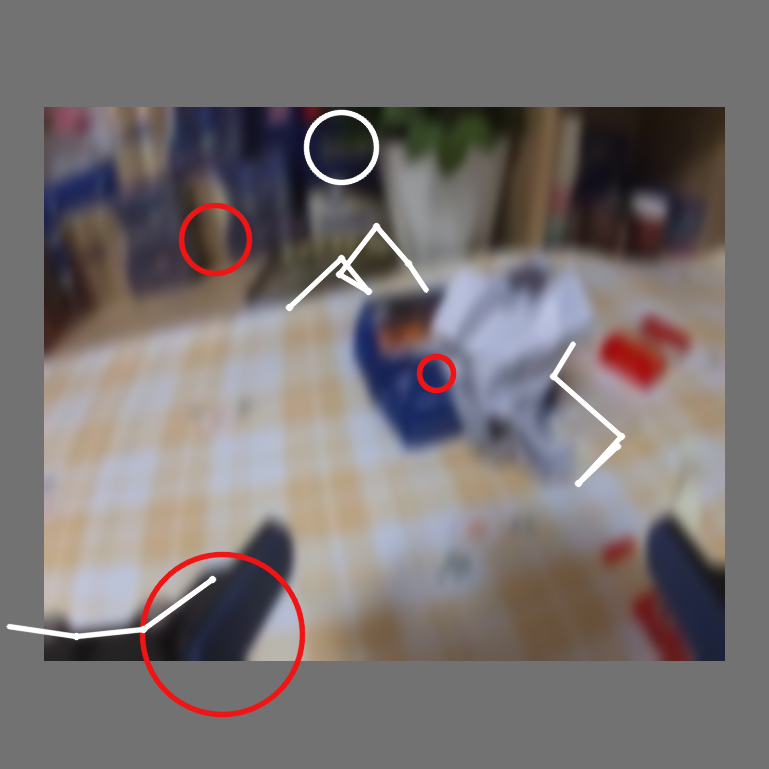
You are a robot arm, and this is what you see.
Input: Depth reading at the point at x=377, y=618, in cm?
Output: 20.3 cm
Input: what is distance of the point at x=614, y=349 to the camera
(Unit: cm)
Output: 34.6 cm
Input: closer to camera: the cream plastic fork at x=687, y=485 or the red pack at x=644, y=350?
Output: the cream plastic fork
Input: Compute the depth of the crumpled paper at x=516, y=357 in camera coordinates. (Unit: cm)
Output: 23.2 cm
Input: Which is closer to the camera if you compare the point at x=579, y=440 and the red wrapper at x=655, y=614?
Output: the red wrapper at x=655, y=614
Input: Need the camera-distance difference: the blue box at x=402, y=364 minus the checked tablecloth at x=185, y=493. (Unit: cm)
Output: 7.2 cm
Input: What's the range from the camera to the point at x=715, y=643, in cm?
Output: 5.4 cm
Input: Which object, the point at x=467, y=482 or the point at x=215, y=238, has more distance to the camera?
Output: the point at x=215, y=238
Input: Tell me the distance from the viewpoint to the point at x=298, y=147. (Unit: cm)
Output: 63.8 cm
